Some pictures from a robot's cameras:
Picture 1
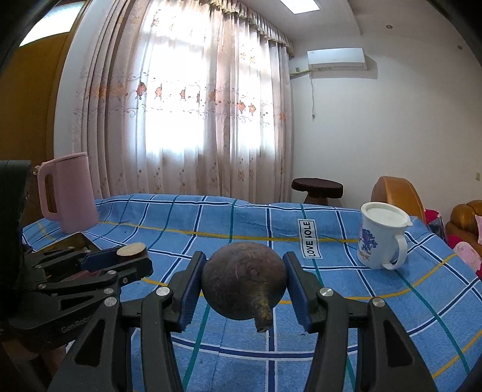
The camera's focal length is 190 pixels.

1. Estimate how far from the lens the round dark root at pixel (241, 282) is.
8.7 cm
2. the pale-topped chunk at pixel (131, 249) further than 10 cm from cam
yep
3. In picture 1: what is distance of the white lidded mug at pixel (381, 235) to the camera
23.0 cm
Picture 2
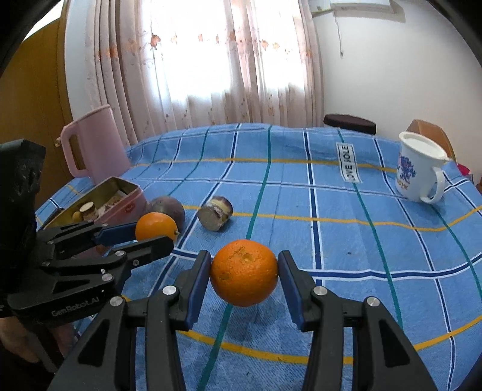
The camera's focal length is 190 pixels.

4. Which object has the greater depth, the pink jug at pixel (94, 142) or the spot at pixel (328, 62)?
the spot at pixel (328, 62)
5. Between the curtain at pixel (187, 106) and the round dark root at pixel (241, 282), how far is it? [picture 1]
142.9 cm
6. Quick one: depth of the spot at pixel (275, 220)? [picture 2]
22.2 cm
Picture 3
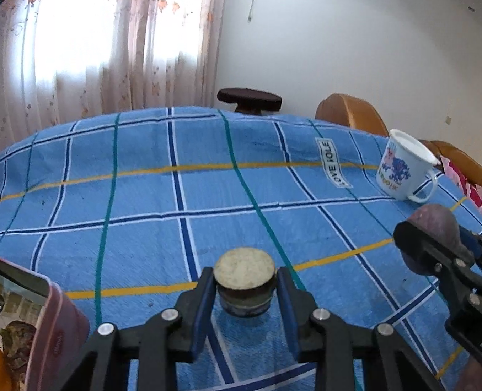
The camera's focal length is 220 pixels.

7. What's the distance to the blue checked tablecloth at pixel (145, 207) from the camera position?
20.7 cm
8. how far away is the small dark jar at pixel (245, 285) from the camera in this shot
9.7 cm
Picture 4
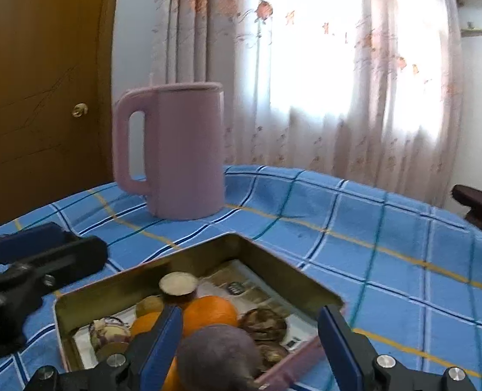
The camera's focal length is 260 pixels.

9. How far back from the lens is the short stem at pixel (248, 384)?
10.4 cm
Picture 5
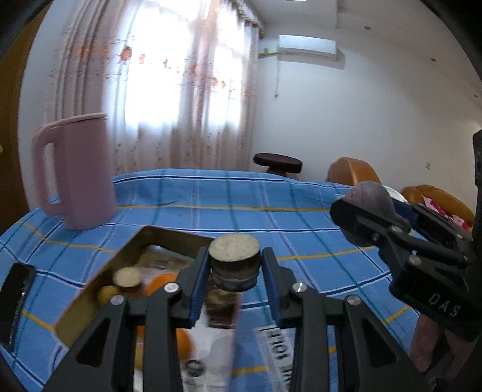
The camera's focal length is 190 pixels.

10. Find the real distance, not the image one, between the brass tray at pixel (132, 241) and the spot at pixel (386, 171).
293.0 cm
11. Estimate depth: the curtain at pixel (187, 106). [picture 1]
119.5 cm
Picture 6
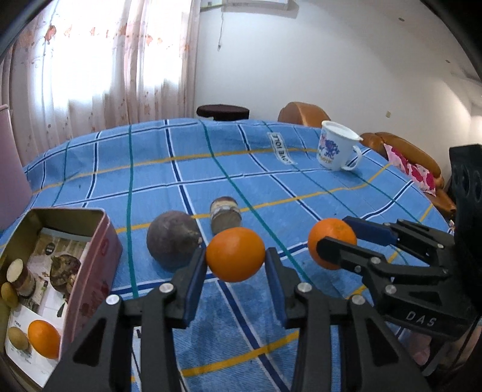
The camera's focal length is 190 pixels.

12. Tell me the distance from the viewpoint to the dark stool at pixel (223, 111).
179.8 cm
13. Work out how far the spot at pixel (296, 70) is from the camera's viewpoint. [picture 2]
153.5 cm
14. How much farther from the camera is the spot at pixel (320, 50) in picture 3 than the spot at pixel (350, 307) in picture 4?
158.5 cm
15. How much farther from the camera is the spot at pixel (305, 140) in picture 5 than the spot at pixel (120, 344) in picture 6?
225.8 cm
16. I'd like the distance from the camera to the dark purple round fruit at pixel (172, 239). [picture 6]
13.6 cm
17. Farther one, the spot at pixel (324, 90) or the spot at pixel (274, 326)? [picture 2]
the spot at pixel (324, 90)
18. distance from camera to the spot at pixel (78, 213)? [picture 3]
18.7 cm
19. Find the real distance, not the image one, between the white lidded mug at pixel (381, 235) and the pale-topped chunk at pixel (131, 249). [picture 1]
33.4 cm
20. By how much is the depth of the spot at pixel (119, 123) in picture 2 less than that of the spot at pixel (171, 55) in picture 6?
58.5 cm
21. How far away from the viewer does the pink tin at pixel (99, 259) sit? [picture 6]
11.9 cm
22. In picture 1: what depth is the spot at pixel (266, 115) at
192.4 cm
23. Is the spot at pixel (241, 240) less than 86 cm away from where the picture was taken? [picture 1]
yep
